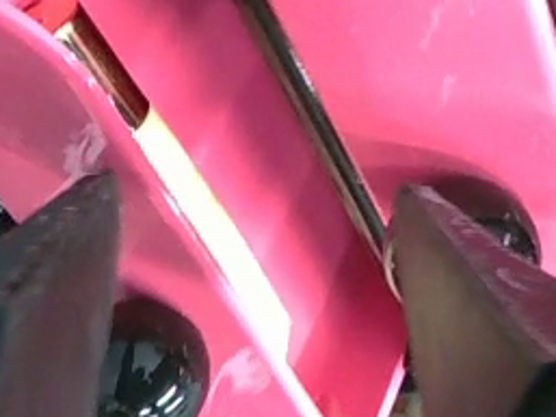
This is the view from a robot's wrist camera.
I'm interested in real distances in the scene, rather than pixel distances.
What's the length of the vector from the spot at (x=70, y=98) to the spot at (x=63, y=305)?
about 1.8 inches
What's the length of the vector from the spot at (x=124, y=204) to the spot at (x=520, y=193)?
about 3.0 inches
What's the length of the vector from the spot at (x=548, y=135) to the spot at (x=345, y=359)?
about 5.0 inches
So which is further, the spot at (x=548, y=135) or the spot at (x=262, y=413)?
the spot at (x=262, y=413)
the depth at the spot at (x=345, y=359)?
about 10.2 inches
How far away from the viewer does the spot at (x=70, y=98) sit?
about 5.4 inches
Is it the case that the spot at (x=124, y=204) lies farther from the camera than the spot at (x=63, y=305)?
yes
